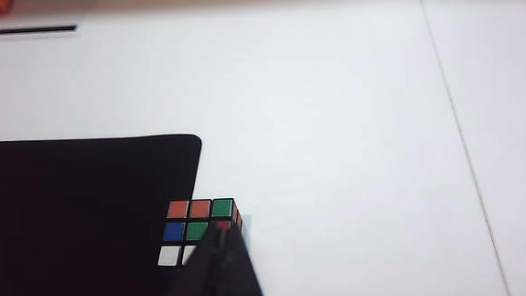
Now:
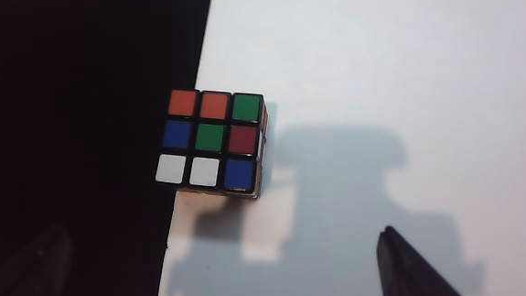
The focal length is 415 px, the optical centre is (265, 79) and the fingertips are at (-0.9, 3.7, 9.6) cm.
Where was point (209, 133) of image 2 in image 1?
[196, 228]
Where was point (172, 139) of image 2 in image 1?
[170, 235]
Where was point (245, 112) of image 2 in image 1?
[221, 210]
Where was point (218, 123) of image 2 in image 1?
[202, 220]
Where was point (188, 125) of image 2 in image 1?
[181, 224]
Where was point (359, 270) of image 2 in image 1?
out of view
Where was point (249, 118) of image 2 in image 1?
[224, 214]
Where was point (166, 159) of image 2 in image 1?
[166, 249]
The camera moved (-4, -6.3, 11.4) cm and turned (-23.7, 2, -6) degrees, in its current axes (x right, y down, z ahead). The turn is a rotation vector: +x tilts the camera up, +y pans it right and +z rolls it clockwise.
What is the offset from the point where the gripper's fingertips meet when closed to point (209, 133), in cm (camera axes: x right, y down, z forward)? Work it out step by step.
In image 1: (196, 228)
Lens distortion: small
With the camera's turn undone = (196, 228) rotated by (23.7, -2, 6) degrees = (179, 43)
Disparity in y = 43 - 133 = -90 px
Pixels from centre = 43 - 79 = -36 px
Depth = (focal length × move down - pixels from centre × move ahead) / disparity = (415 × (-6.3) - (-36) × 11.4) / (-90) = (-2614.5 - (-410.4)) / (-90) = -2204.1 / (-90) = 24.5 cm
Right of the camera = (x - centre x) × depth / focal length = (209 - 265) × 24.5 / 415 = -3.3 cm
Down from the camera = (y - centre y) × depth / focal length = (133 - 79) × 24.5 / 415 = 3.2 cm
Offset = (right, down, depth) - fingertips = (-3.3, 3.2, 24.5) - (-0.9, 3.7, 9.6) = (-2.4, -0.5, 14.9) cm
Between the fingers? no
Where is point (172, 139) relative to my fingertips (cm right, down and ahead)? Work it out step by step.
In image 1: (170, 235)
Lens distortion: small
With the camera's turn undone = (170, 235) rotated by (23.7, -2, 6) degrees = (154, 47)
Disparity in y = 47 - 139 = -92 px
Pixels from centre = 47 - 79 = -32 px
Depth = (focal length × move down - pixels from centre × move ahead) / disparity = (415 × (-6.3) - (-32) × 11.4) / (-92) = (-2614.5 - (-364.8)) / (-92) = -2249.7 / (-92) = 24.5 cm
Right of the camera = (x - centre x) × depth / focal length = (172 - 265) × 24.5 / 415 = -5.5 cm
Down from the camera = (y - centre y) × depth / focal length = (139 - 79) × 24.5 / 415 = 3.5 cm
Offset = (right, down, depth) - fingertips = (-5.5, 3.5, 24.5) - (-0.9, 3.7, 9.6) = (-4.6, -0.2, 14.9) cm
Between the fingers? no
